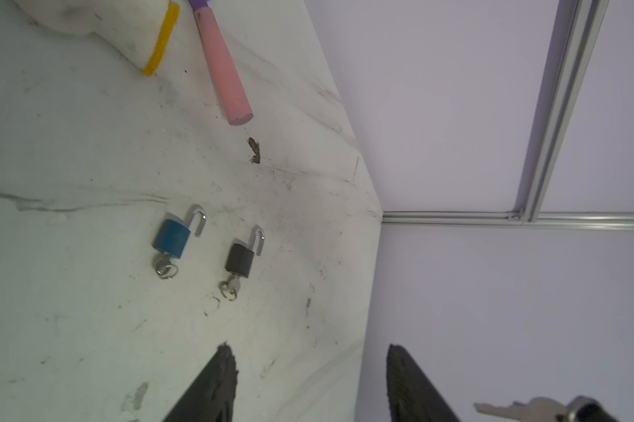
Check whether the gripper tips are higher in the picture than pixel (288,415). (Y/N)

Y.

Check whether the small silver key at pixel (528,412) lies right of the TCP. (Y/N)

Y.

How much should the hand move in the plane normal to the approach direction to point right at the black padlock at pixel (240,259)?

Left: 7.8 centimeters / down: 10.8 centimeters.

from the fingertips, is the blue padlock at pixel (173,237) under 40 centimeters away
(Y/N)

Y.

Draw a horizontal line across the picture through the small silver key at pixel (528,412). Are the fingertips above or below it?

Above.

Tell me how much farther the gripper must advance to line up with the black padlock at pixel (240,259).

Roughly 19.4 centimeters.

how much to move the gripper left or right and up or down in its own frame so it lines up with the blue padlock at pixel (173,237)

Left: 11.5 centimeters / down: 4.7 centimeters.

